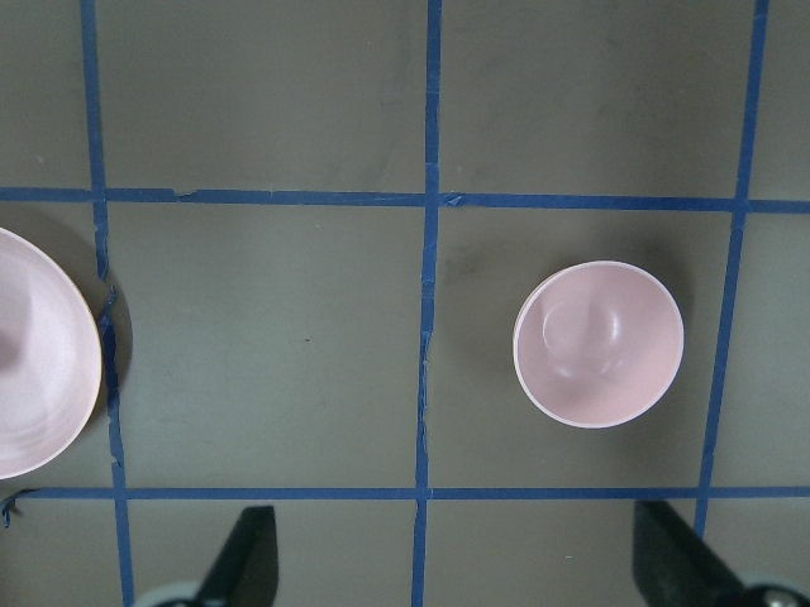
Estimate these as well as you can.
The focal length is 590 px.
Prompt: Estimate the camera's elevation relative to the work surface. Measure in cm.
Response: 43.6

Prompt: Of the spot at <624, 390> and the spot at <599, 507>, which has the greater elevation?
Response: spot at <624, 390>

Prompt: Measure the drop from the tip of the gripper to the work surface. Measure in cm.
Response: 29.0

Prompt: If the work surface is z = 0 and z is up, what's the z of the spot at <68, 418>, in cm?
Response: 1.7

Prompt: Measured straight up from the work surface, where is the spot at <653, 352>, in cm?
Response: 3.5

